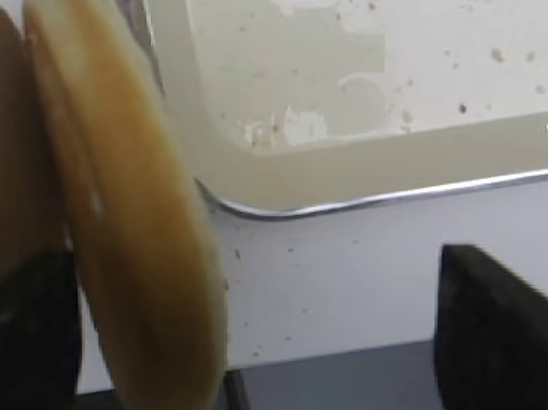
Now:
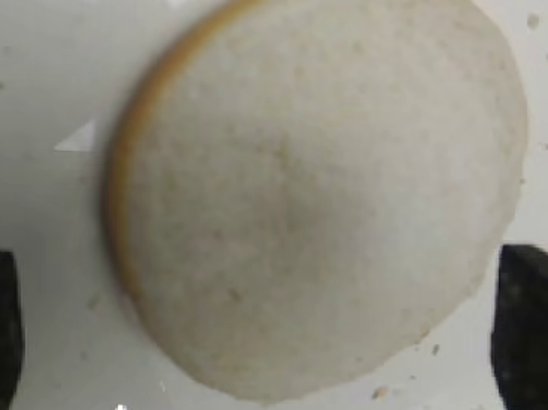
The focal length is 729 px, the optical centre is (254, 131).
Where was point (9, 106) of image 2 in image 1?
out of view
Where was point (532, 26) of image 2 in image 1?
out of view
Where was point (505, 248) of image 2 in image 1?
on the gripper
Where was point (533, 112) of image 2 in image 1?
out of view
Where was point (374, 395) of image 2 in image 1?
out of view
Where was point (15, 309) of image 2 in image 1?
on the gripper
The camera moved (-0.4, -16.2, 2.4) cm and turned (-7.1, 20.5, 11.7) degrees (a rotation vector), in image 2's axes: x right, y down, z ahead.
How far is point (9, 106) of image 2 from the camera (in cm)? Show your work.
Same point in image 1: out of view, so can't triangulate
Depth ≈ 12.8 cm
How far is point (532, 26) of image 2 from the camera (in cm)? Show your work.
Same point in image 1: out of view, so can't triangulate
Depth ≈ 17.5 cm
